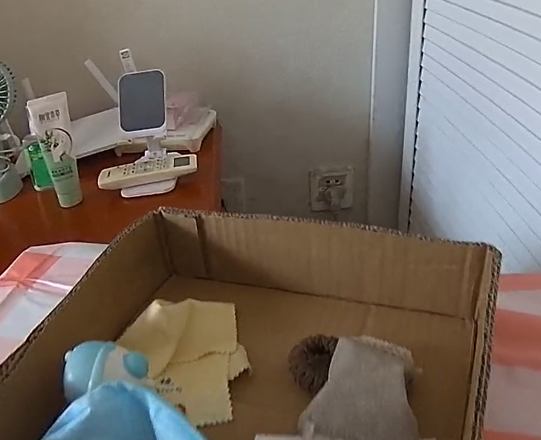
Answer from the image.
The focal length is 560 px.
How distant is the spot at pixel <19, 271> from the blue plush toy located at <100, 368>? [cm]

26.3

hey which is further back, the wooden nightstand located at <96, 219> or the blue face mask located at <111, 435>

wooden nightstand

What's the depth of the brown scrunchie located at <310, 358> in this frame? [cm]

32.6

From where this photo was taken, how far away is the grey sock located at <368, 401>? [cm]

26.9

